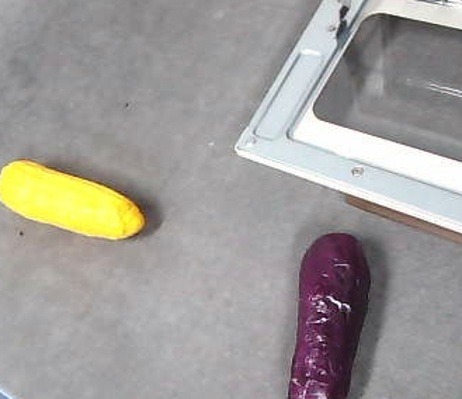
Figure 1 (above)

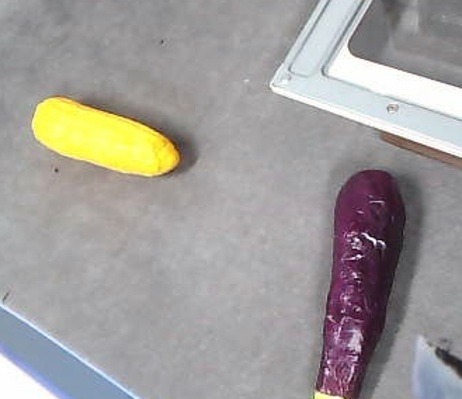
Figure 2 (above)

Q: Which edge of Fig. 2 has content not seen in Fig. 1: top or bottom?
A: bottom
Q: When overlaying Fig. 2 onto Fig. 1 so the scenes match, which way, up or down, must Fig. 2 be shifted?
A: down
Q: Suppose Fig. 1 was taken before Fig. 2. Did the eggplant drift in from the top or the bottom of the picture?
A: the bottom
